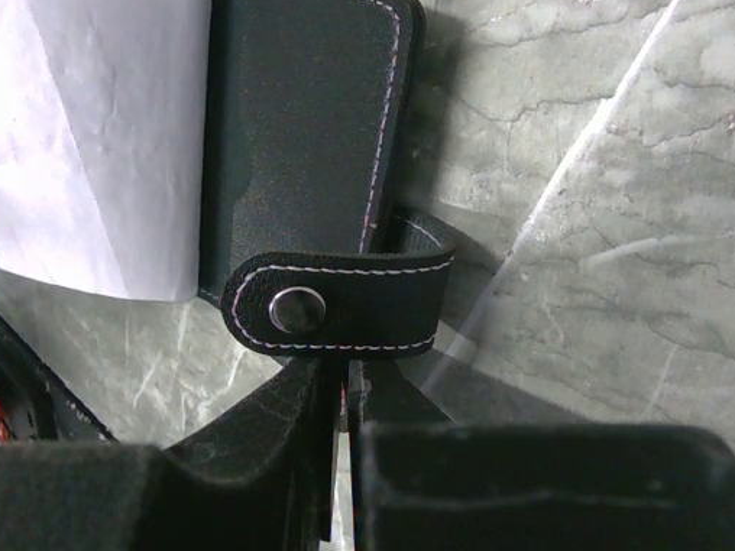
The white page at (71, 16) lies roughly 9.8 centimetres from the fingertips.
